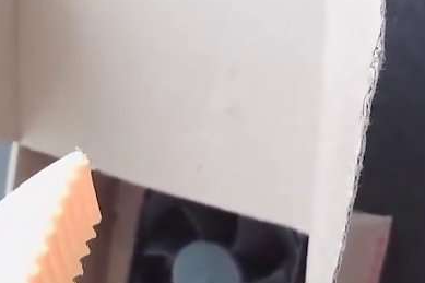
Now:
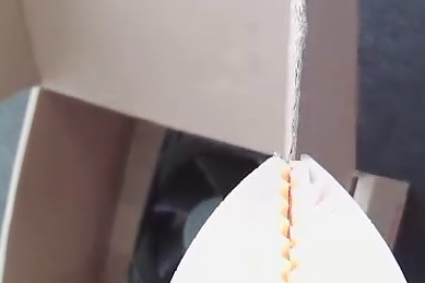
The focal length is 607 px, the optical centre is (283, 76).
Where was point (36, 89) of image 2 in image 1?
[16, 145]
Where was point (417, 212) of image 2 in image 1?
[403, 244]
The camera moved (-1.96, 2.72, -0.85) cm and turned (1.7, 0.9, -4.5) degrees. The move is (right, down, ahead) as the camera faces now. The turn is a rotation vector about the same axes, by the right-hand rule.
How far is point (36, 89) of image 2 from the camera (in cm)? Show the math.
In image 1: (16, 145)
Lens distortion: too large to triangulate
Depth by eye: about 27.8 cm
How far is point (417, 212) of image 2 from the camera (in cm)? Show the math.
In image 1: (403, 244)
Lens distortion: too large to triangulate
Depth by eye: about 28.9 cm
